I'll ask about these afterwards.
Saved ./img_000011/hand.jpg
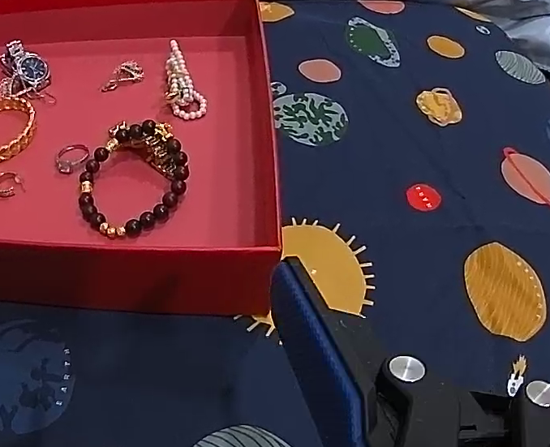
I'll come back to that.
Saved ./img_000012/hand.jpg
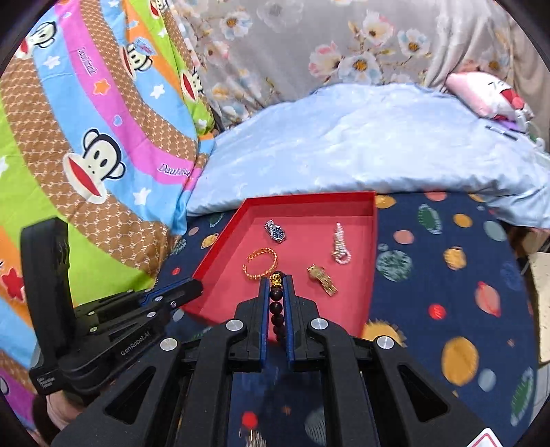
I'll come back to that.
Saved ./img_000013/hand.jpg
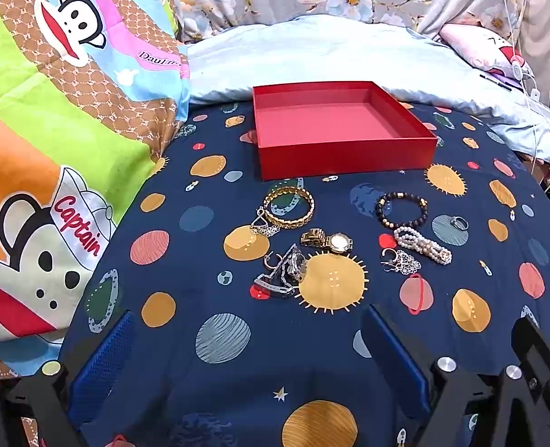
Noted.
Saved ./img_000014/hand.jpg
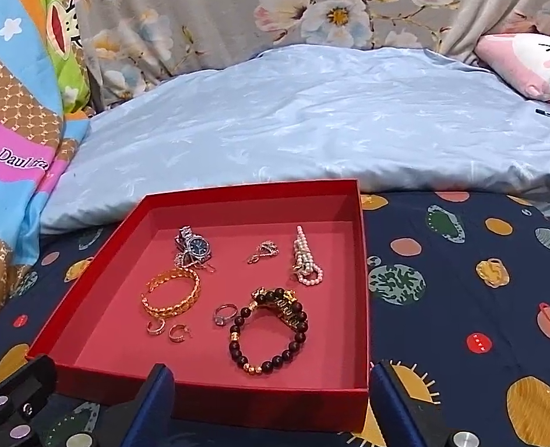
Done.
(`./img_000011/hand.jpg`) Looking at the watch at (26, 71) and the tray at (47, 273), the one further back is the watch.
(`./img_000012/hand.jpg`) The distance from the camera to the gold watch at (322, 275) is 26 cm.
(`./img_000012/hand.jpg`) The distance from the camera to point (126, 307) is 15 cm.
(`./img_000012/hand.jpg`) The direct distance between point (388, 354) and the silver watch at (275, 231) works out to 31 cm.
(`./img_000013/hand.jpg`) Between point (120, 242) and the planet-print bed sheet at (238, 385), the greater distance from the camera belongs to point (120, 242).
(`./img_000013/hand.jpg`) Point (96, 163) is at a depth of 29 cm.
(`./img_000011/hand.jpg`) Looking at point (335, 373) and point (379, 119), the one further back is point (379, 119).
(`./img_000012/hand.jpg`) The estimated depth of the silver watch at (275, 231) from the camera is 36 cm.
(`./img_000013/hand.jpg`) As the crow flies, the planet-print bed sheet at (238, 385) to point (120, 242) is 22 cm.
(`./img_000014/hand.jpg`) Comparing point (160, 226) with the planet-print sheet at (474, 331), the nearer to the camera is the planet-print sheet at (474, 331).
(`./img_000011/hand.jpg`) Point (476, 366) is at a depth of 21 cm.
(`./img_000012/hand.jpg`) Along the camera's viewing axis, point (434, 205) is 30 cm out.
